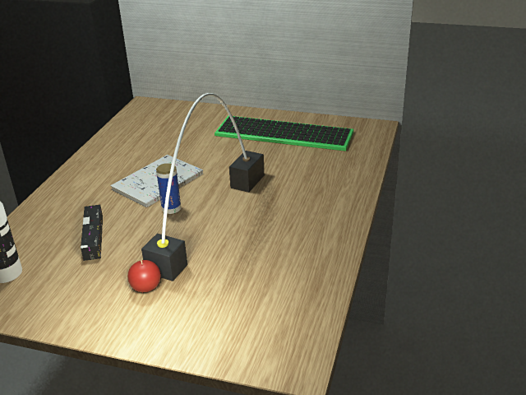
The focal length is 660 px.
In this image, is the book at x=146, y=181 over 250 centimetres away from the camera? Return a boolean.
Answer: false
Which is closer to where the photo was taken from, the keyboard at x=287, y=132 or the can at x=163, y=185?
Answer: the can
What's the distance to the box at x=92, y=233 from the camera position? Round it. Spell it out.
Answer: one hundred sixty-four centimetres
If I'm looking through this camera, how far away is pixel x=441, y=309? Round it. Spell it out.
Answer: two hundred seventy-five centimetres
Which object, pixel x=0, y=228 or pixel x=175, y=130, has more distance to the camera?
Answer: pixel x=175, y=130
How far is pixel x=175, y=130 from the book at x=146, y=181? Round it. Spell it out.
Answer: thirty-five centimetres
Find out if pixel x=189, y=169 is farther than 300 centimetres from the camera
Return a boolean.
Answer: false
